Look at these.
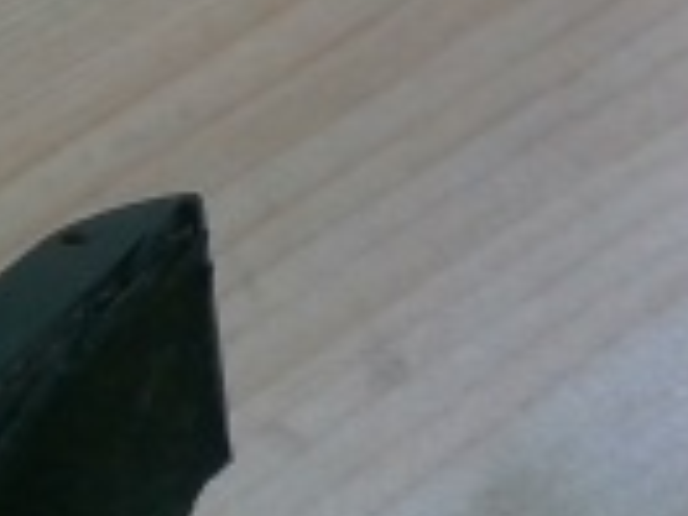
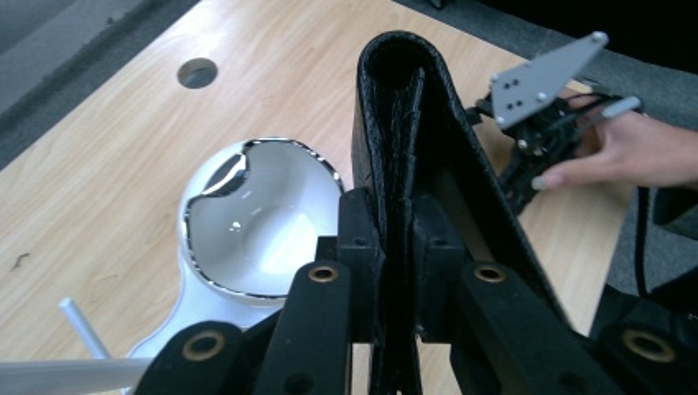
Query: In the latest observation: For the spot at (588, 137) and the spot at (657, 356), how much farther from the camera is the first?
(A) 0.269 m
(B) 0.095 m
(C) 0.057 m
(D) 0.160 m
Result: (A) 0.269 m
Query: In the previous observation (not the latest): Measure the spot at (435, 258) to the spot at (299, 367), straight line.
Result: 0.023 m
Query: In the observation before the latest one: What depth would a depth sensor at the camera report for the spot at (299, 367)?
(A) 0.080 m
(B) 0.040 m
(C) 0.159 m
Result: (C) 0.159 m
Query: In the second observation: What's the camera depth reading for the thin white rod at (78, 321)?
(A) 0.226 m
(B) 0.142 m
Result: (A) 0.226 m
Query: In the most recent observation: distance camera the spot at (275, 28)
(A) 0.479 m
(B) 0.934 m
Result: (A) 0.479 m
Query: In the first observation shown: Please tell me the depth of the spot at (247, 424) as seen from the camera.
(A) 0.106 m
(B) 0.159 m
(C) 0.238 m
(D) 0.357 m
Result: (B) 0.159 m
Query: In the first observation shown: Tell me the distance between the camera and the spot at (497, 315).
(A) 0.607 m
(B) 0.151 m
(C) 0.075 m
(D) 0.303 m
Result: (B) 0.151 m
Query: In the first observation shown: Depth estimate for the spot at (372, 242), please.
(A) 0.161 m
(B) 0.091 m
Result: (A) 0.161 m
